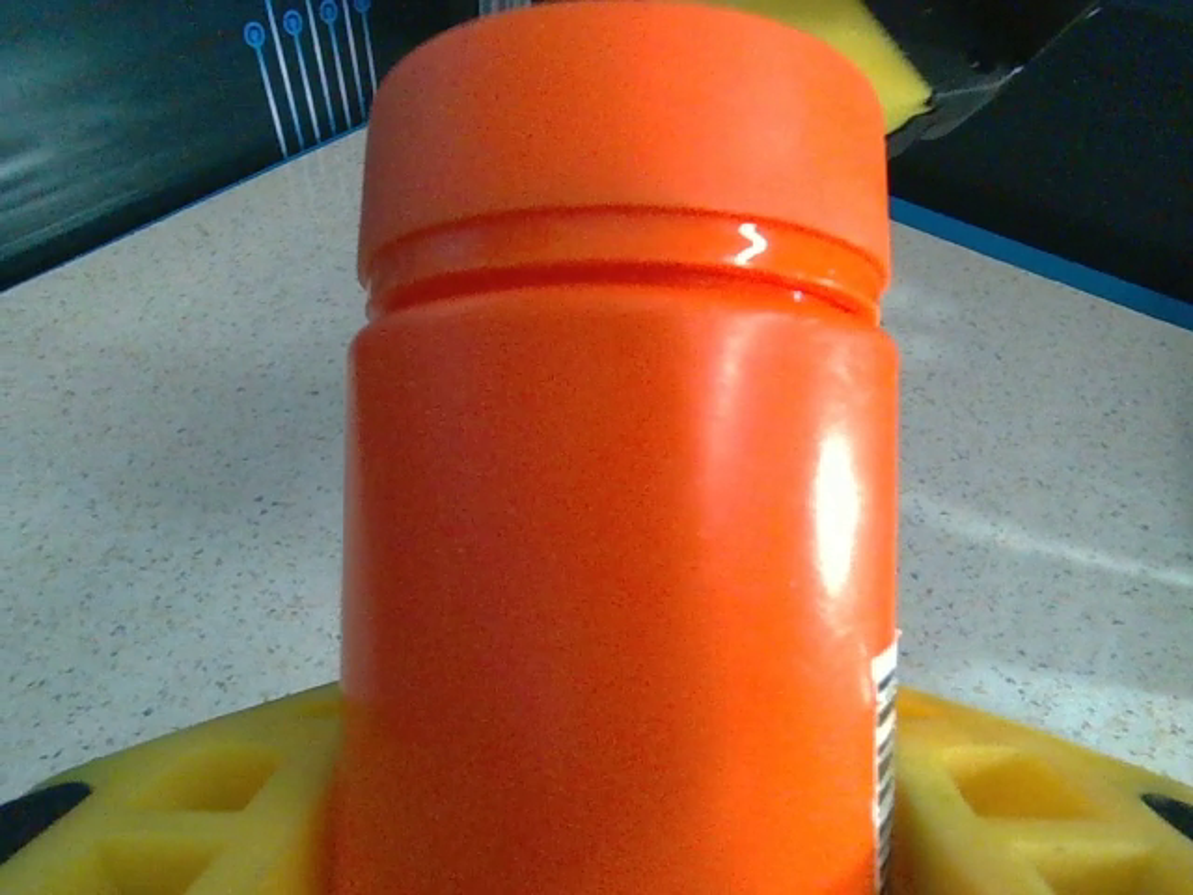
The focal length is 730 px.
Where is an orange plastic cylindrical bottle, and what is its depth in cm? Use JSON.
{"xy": [619, 530], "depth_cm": 4.7}
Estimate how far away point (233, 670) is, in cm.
30.6
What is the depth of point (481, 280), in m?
0.051
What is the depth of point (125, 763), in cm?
6.1
